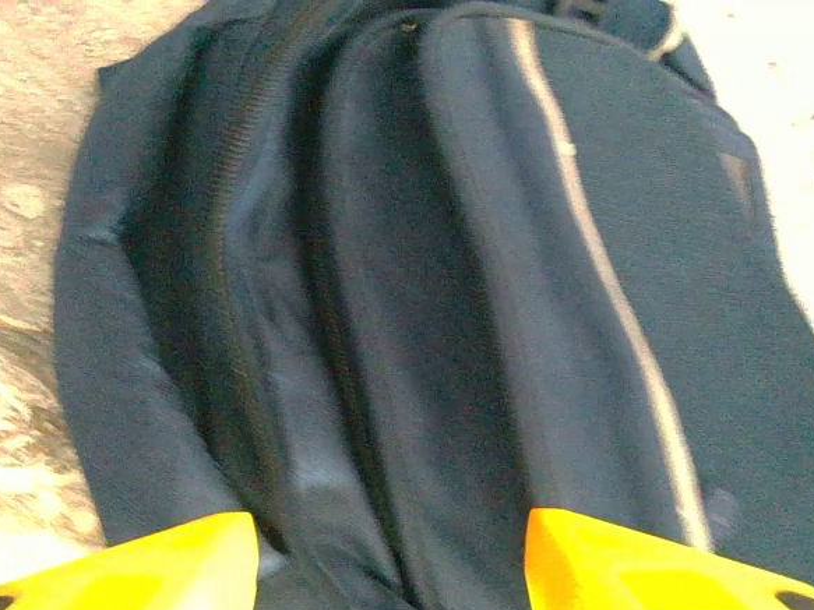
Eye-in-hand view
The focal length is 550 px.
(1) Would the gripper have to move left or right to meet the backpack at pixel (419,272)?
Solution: Right.
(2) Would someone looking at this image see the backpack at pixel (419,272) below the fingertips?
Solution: No.
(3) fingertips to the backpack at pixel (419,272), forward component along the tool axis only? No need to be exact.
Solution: Approx. 8 cm.
